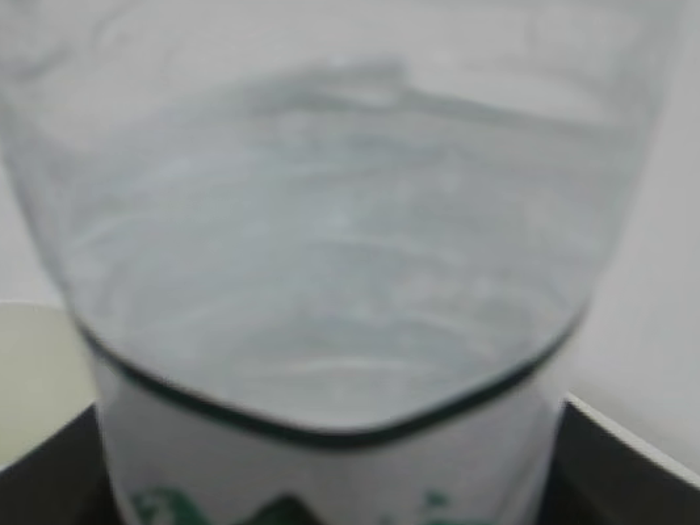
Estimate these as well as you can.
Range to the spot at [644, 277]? 397 mm
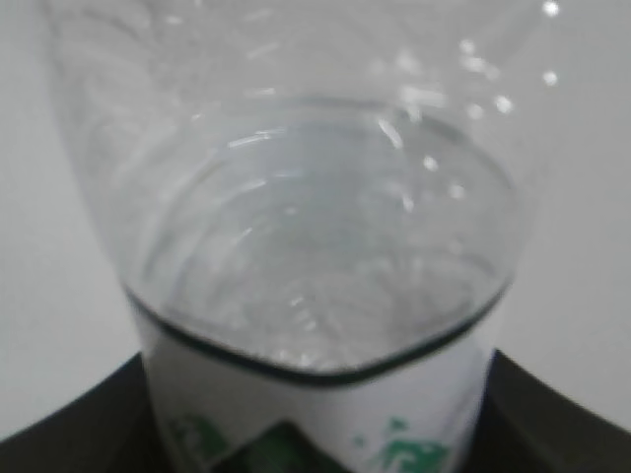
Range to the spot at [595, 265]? 387 mm
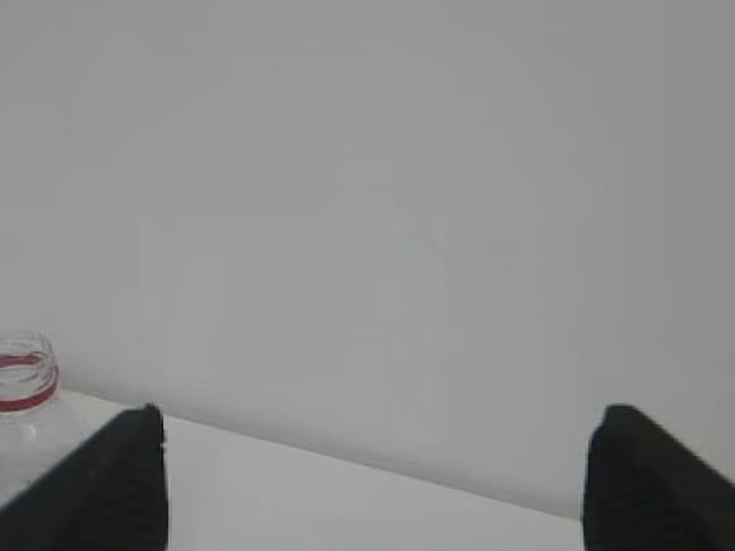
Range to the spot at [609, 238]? 506 mm
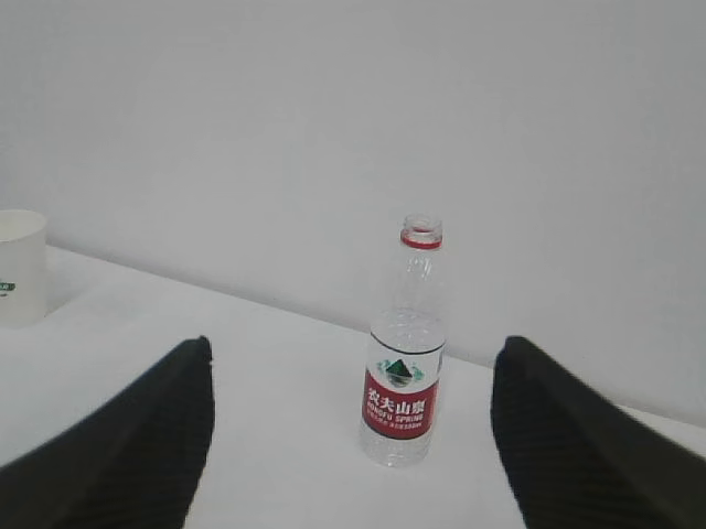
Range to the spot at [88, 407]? 502 mm
